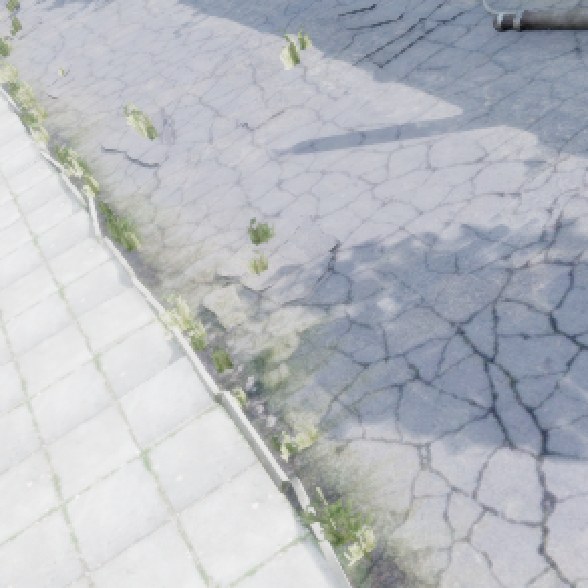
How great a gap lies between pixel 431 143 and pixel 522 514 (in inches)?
228

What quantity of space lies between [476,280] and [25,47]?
18.3m

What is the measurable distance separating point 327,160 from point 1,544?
6.86m

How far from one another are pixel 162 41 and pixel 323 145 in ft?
26.6

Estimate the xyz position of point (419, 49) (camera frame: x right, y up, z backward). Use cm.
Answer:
(202, 386, -1172)

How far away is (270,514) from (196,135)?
817 centimetres

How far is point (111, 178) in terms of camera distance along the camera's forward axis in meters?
12.0

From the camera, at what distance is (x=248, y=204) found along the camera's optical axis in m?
9.81

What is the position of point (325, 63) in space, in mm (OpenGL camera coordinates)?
(501, 3954, -12567)

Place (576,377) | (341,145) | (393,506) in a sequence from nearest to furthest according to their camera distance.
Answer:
(393,506) < (576,377) < (341,145)

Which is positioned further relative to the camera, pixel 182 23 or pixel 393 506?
pixel 182 23

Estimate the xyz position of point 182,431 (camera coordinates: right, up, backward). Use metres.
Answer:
(-1.22, -1.51, -6.75)

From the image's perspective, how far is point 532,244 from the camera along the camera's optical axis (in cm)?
732

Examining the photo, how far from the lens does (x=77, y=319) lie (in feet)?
29.1

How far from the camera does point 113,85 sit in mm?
15520

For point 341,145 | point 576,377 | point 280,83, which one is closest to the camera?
point 576,377

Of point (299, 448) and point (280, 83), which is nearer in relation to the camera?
point (299, 448)

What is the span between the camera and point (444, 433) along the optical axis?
5.77 m

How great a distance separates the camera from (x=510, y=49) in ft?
35.2

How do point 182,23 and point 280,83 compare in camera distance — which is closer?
point 280,83

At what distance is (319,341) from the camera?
7.18m

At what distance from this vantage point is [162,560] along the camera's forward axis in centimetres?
557

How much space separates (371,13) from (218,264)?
7.08m
